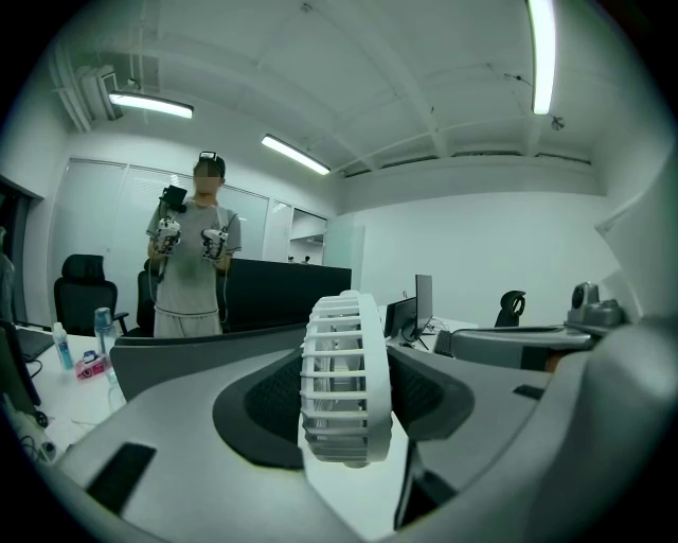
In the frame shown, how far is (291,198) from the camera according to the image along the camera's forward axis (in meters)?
2.82

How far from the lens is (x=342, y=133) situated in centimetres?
228.9

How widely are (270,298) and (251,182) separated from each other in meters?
2.58

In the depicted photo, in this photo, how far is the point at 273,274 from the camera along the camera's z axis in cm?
56.8

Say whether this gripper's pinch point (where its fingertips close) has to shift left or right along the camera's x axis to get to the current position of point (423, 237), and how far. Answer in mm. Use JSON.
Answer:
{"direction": "right", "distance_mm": 1313}

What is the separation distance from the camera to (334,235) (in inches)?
128.65

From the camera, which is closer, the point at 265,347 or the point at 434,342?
the point at 265,347

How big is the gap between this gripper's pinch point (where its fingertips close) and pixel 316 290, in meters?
0.62

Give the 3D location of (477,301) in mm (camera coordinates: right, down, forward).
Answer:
(1909, 455, 1834)

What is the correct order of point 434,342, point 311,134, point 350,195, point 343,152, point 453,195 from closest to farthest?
point 434,342, point 453,195, point 311,134, point 343,152, point 350,195

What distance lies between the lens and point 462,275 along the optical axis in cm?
199.7

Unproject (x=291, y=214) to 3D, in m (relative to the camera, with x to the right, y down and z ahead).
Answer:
(-0.928, -1.023, 2.822)

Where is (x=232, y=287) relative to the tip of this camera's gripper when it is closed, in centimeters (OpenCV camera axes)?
(-36.5, 0.7, 35.3)

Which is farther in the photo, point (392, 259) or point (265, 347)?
point (392, 259)

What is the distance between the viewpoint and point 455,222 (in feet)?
6.82

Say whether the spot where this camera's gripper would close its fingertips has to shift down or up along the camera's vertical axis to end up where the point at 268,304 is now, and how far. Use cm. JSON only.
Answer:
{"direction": "down", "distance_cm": 7.9}

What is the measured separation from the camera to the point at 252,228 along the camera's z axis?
2328mm

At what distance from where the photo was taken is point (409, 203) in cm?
257.8

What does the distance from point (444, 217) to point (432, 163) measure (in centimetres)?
108.6

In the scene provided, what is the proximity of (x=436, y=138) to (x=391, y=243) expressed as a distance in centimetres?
188.2

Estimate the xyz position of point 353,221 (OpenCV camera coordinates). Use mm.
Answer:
(223, -927, 2975)

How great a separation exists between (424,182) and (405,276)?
1701mm

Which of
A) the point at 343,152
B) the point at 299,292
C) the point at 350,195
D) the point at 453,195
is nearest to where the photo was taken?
the point at 299,292

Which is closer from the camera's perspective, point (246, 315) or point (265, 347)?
point (265, 347)

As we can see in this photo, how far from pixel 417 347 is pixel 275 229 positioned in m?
2.64

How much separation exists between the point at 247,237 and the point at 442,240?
303.2 centimetres

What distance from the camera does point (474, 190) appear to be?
189.3 centimetres
